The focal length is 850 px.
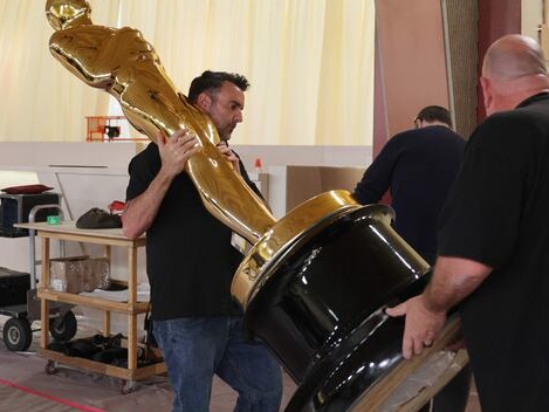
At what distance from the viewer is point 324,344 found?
4.08 feet

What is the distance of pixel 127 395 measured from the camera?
173 inches

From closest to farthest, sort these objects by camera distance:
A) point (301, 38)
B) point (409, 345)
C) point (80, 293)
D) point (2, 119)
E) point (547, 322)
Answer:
point (409, 345) < point (547, 322) < point (80, 293) < point (301, 38) < point (2, 119)

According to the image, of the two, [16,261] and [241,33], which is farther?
[241,33]

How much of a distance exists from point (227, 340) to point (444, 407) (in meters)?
1.13

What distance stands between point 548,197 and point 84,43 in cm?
85

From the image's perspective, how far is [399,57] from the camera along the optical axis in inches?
155

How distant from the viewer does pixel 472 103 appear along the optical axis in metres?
4.00

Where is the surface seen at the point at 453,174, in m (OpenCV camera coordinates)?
(0.69, -0.12, 3.27)

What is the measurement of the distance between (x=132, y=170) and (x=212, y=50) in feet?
30.2

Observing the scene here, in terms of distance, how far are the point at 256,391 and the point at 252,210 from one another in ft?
4.53

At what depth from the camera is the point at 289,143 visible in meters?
10.6

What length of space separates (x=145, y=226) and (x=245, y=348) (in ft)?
1.74

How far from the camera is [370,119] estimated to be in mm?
10083

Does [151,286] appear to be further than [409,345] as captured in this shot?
Yes

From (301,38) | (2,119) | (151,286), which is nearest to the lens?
(151,286)

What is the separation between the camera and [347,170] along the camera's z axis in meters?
5.68

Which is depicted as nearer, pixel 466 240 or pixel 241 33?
pixel 466 240

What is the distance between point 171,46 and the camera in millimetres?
11862

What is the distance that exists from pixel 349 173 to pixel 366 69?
4.63 meters

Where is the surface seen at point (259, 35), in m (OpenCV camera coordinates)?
(-0.20, -2.18, 10.91)

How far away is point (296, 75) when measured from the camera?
10526mm

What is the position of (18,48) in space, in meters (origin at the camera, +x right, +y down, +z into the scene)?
(-4.23, -2.59, 13.97)
